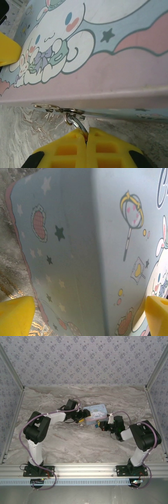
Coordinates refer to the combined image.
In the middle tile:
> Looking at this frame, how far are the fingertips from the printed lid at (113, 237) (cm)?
6
